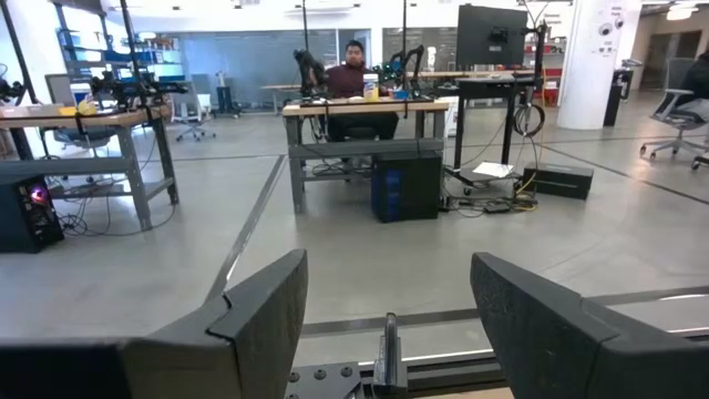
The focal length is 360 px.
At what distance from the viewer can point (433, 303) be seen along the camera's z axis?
150.6cm

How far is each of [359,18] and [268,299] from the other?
4.917 metres

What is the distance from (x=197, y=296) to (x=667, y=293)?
2.032m

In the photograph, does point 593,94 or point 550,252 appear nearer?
point 550,252

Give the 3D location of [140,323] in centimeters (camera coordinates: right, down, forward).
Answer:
(-88.1, 48.5, 144.0)

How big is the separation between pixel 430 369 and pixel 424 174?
1946 millimetres

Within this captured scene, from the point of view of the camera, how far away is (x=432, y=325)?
1.386 metres

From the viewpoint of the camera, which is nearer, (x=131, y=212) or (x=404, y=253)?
(x=404, y=253)

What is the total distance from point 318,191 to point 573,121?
3.228 metres

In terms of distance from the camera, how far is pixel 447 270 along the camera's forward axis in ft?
5.662

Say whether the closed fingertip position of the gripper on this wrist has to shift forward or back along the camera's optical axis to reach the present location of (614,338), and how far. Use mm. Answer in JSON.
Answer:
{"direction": "back", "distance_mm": 51}

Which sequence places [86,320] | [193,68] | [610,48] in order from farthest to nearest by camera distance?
[193,68]
[610,48]
[86,320]

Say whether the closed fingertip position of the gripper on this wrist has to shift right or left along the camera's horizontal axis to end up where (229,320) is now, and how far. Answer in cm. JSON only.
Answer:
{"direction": "left", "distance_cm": 3.3}

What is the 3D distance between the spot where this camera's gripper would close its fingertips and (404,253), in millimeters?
1827

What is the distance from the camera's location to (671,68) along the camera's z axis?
3.548 metres

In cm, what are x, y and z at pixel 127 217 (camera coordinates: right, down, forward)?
(-159.5, 10.1, 247.3)

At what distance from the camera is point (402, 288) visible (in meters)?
1.609

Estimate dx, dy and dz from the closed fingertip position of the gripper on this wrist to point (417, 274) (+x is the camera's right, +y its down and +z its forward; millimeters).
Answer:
(272, 318, 1598)

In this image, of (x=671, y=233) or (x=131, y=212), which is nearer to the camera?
(x=671, y=233)

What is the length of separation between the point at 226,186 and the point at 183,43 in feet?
9.643

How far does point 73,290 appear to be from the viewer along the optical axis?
1685 mm

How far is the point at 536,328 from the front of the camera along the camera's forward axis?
74mm

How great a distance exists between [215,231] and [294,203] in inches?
23.04

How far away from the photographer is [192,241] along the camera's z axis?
2099 millimetres

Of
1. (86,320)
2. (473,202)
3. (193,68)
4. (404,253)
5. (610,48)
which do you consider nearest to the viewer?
(86,320)

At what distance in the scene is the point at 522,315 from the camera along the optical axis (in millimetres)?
79

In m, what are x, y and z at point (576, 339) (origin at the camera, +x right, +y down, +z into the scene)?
(0.039, 0.024, 0.063)
